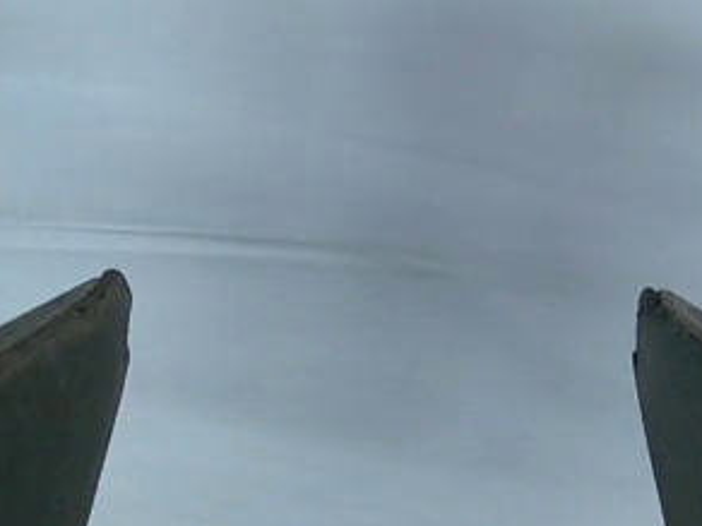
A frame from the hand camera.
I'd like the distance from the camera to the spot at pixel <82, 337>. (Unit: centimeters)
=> About 13.4 centimeters
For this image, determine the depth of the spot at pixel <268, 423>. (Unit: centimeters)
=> About 28.9 centimeters
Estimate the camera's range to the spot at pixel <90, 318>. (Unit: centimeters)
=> About 13.7 centimeters
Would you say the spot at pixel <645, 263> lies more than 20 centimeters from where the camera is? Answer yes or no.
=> Yes
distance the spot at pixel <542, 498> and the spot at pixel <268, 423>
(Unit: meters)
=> About 0.090 meters
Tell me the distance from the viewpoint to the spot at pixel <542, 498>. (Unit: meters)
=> About 0.301 meters
